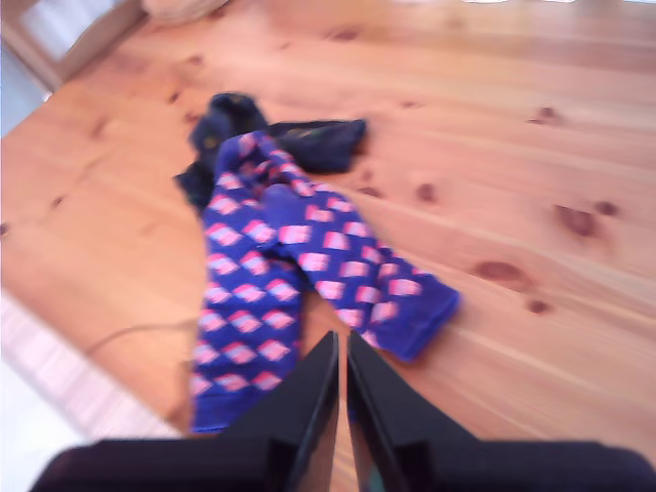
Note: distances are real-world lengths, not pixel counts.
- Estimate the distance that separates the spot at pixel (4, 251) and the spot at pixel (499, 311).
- Roughly 57.4 cm.
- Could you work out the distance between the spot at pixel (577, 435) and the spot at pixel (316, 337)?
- Roughly 19.7 cm.
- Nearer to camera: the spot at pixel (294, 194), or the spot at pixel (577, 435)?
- The spot at pixel (577, 435).
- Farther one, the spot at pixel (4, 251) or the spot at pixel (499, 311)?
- The spot at pixel (4, 251).
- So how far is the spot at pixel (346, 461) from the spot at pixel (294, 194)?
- Roughly 21.4 cm.
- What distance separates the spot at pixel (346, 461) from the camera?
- Roughly 32.4 cm.
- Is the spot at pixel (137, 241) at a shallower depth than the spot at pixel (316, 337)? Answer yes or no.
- No.
